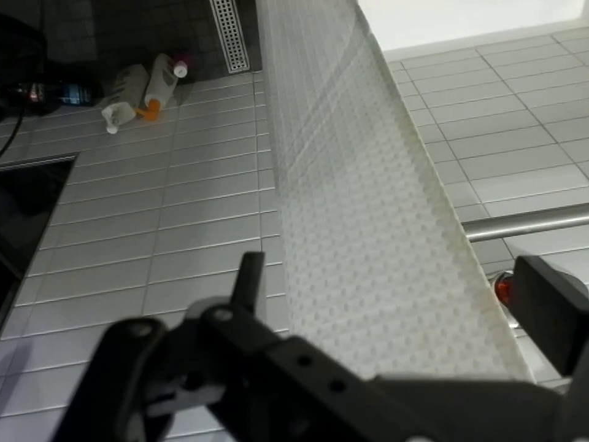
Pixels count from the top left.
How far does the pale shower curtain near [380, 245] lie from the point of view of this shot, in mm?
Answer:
Maybe 271 millimetres.
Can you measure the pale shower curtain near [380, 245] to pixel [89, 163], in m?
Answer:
My estimate is 1.142 metres.
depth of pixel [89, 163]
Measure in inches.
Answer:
Roughly 48.3 inches.
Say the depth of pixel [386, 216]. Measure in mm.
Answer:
Close to 283 millimetres.
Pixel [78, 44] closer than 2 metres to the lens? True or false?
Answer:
true
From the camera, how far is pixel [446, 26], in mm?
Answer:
1382 millimetres or so.
